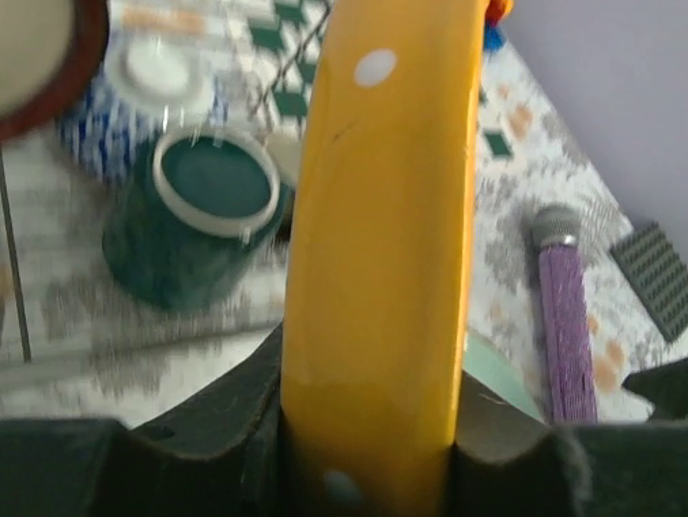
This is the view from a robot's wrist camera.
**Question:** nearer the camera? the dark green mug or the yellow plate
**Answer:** the yellow plate

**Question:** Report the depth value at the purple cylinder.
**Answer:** 20.0 inches

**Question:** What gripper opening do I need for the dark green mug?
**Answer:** 3.0 inches

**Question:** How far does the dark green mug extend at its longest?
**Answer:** 4.6 inches

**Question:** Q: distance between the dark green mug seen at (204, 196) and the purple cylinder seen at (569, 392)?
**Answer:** 14.4 inches

